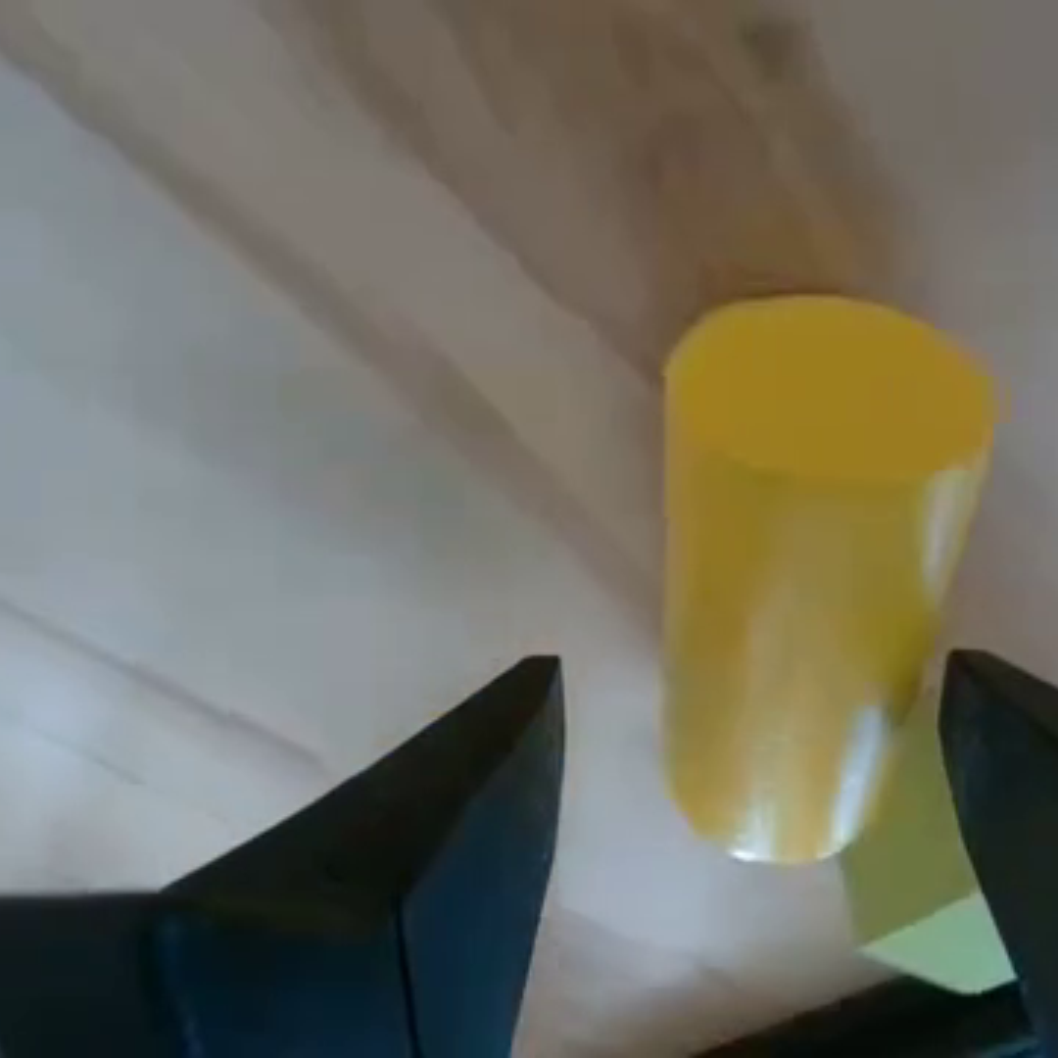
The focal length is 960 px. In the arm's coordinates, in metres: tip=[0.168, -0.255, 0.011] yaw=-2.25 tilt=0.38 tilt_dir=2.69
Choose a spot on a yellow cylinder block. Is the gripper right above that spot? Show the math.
Yellow cylinder block: at (815, 589)
Where the gripper would land: (754, 702)
Offset right in the picture ≈ 0.001 m
Offset up in the picture ≈ 0.027 m
Picture right, in the arm's axes = (cos(yaw), sin(yaw)) = (cos(-2.25), sin(-2.25)) = (-0.628, -0.778)
Picture up, in the arm's axes = (-sin(yaw), cos(yaw)) = (0.778, -0.628)
Move = offset right · picture right + offset up · picture up = 0.001 · (-0.628, -0.778) + 0.027 · (0.778, -0.628) = (0.020, -0.018) m
Goal = tip + move = (0.168, -0.255) + (0.020, -0.018) = (0.188, -0.273) m
Length of the move = √(0.020² + (-0.018)²) = 0.027 m
Lined up (within 0.02 m)? 0.027 ≥ 0.02, so no
